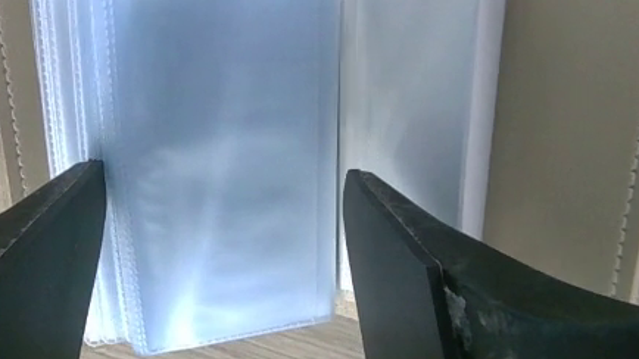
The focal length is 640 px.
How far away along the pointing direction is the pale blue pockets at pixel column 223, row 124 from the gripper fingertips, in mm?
9
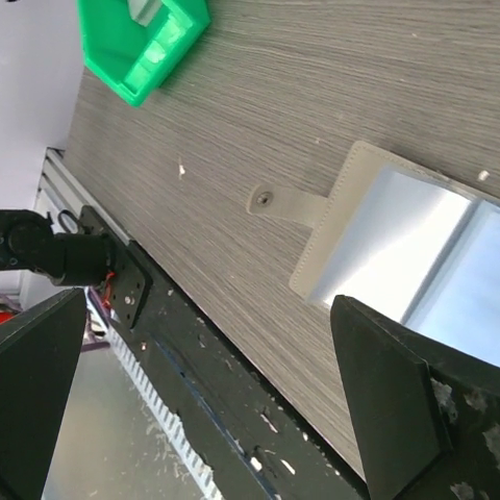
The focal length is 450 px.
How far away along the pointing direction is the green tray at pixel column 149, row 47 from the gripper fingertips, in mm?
329
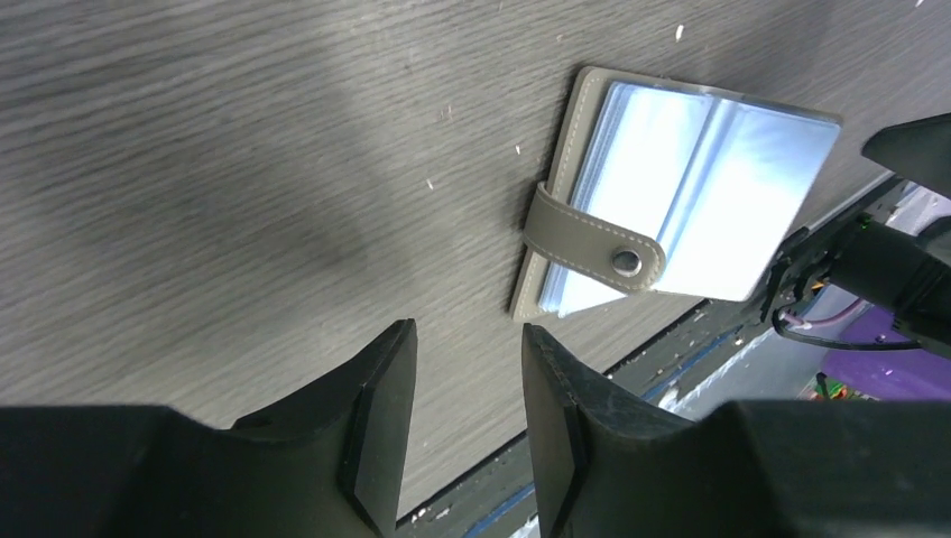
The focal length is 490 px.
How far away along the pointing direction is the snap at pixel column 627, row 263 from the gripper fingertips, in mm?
22
